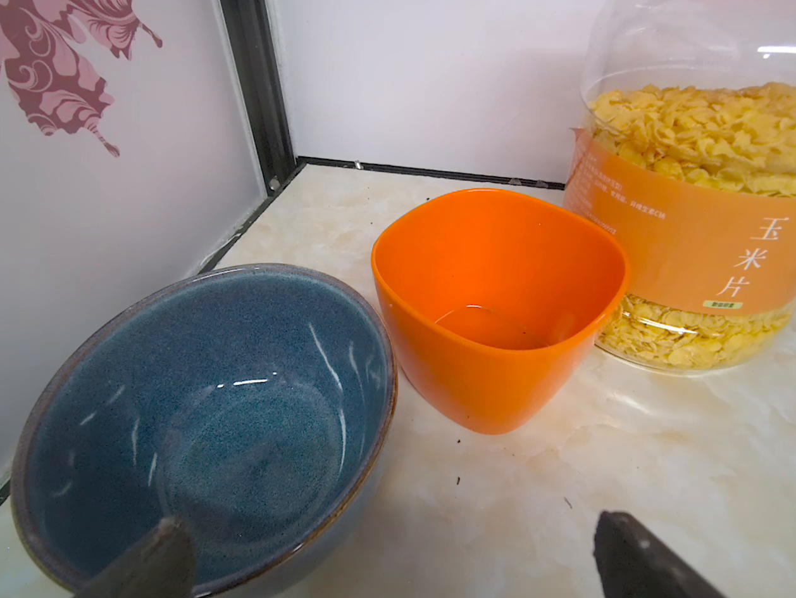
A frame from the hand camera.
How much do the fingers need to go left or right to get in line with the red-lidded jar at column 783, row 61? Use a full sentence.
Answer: The lateral shift required before the jaws line up with the red-lidded jar at column 783, row 61 is 14 cm right.
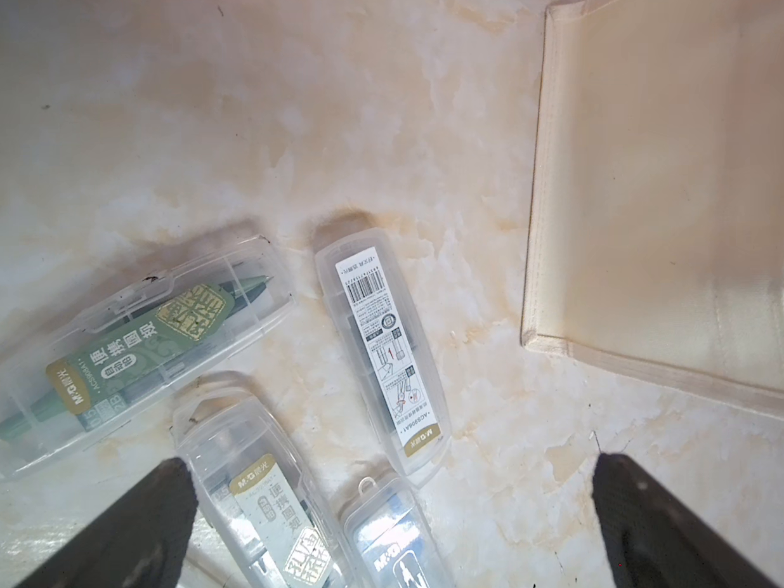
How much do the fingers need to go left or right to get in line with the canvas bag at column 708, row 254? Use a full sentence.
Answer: The lateral shift required before the jaws line up with the canvas bag at column 708, row 254 is 16 cm right.
